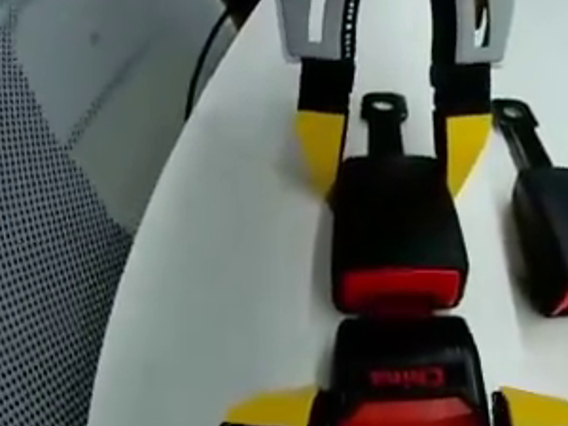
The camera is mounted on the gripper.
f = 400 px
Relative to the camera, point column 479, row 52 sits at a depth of 15 cm.
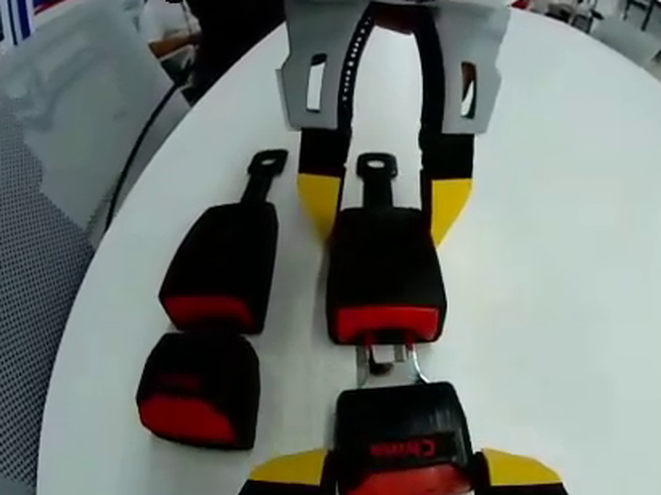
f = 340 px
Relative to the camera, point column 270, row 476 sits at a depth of 8 cm.
